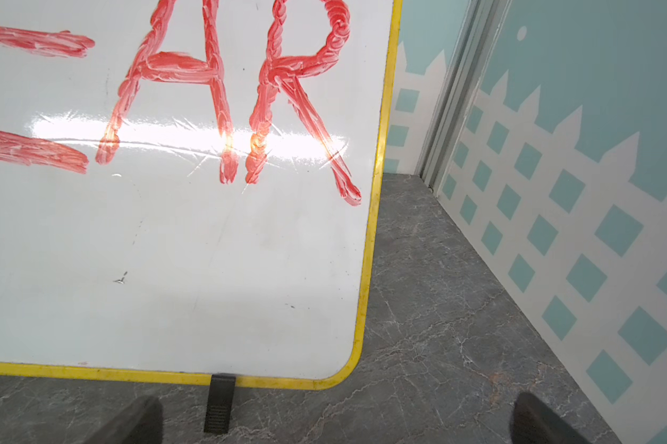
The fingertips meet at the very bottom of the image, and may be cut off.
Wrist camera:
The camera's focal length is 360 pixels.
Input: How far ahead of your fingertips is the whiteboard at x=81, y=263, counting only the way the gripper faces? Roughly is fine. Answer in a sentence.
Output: Along the tool axis, the whiteboard sits beyond the tool tip by 10 centimetres.
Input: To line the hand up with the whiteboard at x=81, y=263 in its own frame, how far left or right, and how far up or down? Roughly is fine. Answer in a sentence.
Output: To center the whiteboard at x=81, y=263 on the tool axis, the gripper moves 14 centimetres to the left and 2 centimetres down.
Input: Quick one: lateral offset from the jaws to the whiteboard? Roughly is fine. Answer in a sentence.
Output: With respect to the gripper tips, the lateral displacement of the whiteboard is 14 centimetres to the left.
